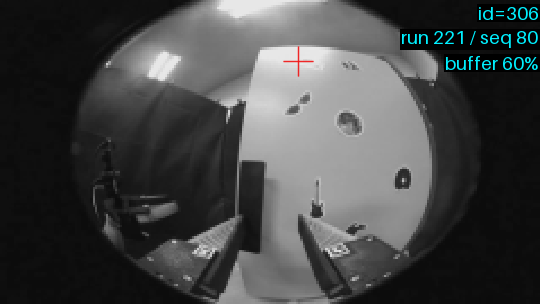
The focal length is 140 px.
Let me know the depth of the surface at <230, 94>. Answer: ~2.2 metres
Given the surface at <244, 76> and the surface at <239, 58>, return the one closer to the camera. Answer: the surface at <239, 58>
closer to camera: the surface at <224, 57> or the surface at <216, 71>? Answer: the surface at <224, 57>
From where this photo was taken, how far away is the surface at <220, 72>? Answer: ~2.0 metres
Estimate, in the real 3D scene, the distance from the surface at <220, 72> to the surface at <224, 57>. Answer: ~0.4 metres
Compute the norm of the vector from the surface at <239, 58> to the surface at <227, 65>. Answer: ~0.3 metres
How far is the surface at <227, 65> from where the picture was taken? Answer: ~1.8 metres
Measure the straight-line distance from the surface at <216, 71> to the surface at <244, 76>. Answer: ~0.6 metres
